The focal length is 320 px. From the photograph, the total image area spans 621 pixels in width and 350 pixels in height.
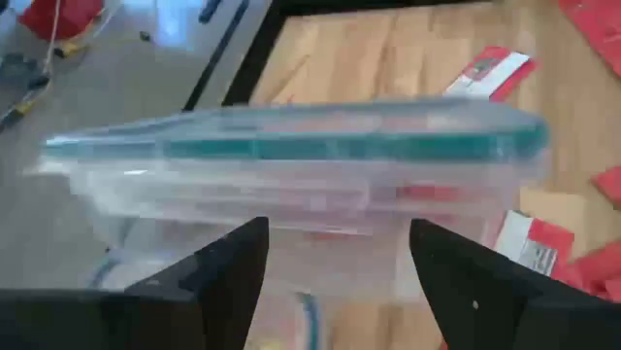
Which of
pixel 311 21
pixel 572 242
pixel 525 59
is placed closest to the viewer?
pixel 572 242

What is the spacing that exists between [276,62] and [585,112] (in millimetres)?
324

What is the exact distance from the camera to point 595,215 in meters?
0.216

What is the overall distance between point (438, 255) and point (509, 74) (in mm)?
277

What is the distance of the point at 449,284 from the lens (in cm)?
8.0

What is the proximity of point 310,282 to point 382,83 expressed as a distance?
0.711ft

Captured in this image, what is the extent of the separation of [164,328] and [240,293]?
0.026 m

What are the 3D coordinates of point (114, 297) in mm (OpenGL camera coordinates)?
(-22, -13, -35)

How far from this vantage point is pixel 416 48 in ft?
1.119

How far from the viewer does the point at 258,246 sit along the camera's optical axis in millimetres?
79

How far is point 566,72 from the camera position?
0.272 meters

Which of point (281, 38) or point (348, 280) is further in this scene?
point (281, 38)

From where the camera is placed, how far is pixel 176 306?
4.1 centimetres

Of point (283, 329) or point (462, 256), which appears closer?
point (462, 256)

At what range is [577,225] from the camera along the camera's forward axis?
0.216m

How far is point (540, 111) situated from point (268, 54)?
316mm

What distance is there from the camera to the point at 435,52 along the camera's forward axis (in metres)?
0.330

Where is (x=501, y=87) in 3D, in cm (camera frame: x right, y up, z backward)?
(17.2, 8.2, -28.4)

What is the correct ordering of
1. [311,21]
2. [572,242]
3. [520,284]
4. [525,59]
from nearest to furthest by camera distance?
[520,284], [572,242], [525,59], [311,21]

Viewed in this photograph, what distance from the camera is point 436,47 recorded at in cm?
33.2

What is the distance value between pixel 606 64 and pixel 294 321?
13.25 inches

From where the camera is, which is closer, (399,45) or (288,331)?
(288,331)

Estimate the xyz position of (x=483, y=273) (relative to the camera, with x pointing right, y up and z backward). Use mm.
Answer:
(36, -20, -67)
